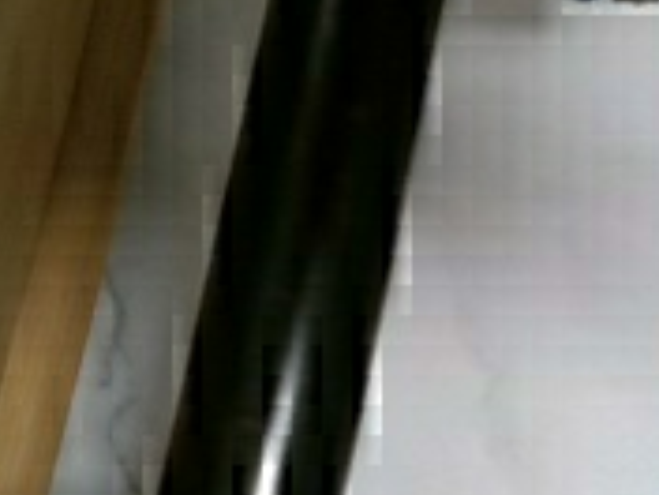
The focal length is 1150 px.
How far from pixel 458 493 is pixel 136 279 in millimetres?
73

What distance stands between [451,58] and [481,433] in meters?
0.07

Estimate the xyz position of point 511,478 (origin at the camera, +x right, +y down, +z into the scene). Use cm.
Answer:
(3.5, 4.4, 21.9)

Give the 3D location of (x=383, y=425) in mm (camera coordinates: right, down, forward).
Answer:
(10, 34, 220)

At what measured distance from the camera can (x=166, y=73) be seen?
0.23 metres

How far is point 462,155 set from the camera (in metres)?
0.23

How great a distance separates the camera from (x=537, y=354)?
22.2cm

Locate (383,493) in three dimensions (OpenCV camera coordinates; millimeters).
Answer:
(10, 47, 218)

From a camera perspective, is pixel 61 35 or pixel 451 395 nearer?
pixel 61 35

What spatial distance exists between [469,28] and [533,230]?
0.04 m

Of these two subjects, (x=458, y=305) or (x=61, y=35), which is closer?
(x=61, y=35)

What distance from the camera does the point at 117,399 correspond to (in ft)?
0.71

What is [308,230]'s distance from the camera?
0.11 meters

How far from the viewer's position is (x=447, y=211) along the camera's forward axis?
0.23m

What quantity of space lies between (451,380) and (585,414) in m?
0.03

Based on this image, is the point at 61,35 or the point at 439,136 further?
the point at 439,136

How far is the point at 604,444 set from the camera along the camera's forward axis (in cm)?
22.0

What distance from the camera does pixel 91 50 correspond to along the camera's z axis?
210 mm

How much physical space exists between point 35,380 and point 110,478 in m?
0.02

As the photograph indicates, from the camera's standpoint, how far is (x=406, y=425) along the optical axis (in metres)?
0.22

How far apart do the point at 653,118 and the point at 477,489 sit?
81 millimetres
